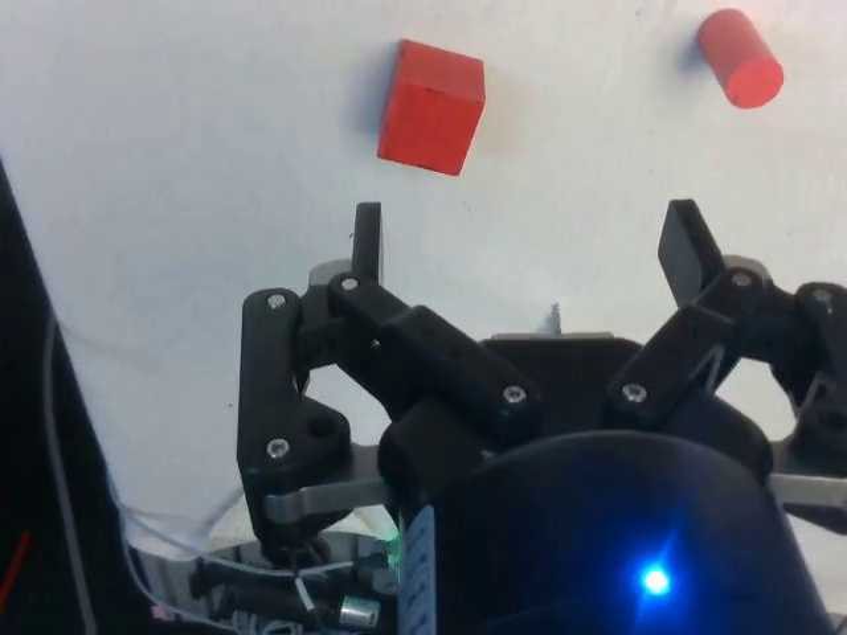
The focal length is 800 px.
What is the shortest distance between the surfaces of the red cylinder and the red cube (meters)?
0.12
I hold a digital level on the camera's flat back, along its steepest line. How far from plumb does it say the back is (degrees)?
48
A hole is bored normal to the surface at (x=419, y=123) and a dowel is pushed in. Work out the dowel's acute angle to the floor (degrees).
88
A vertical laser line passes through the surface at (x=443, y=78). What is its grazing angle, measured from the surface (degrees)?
1
